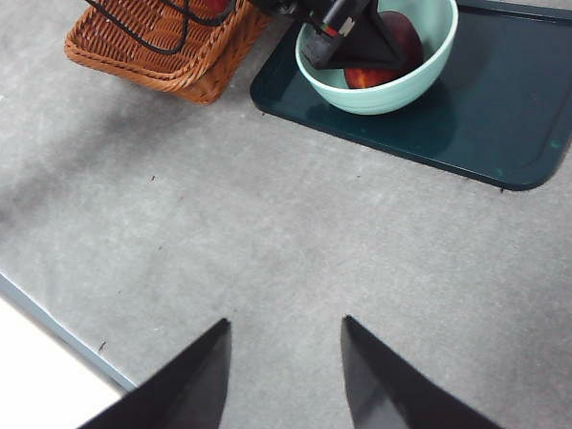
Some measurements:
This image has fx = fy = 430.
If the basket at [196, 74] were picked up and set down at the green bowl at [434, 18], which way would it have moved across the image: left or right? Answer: right
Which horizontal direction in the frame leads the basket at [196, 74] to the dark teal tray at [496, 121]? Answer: right
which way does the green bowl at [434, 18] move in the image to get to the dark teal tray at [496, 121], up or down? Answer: down
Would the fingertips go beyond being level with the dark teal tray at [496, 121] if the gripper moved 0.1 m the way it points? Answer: no
